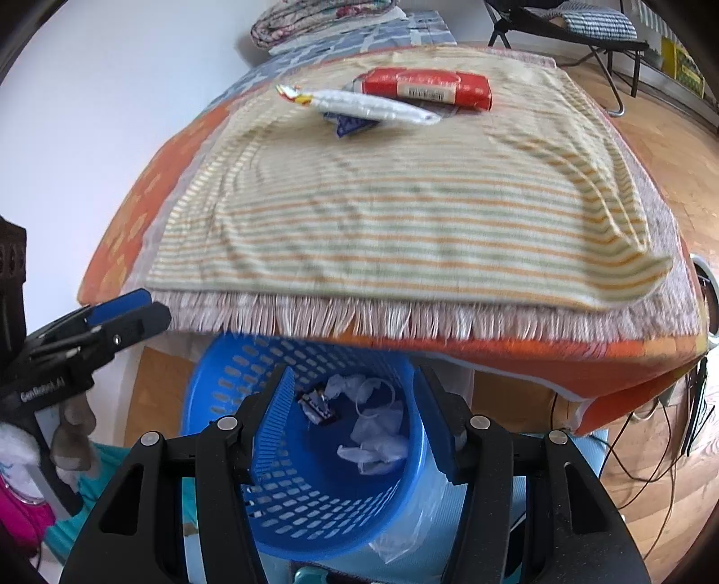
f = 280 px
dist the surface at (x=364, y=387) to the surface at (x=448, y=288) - 31 centimeters.
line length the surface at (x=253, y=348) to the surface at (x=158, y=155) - 83 centimeters.
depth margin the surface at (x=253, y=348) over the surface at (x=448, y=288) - 15 centimeters.
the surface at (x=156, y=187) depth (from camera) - 46 centimeters.
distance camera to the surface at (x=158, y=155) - 66 centimeters.
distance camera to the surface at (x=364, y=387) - 43 centimeters.
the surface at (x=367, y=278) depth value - 18 centimeters.
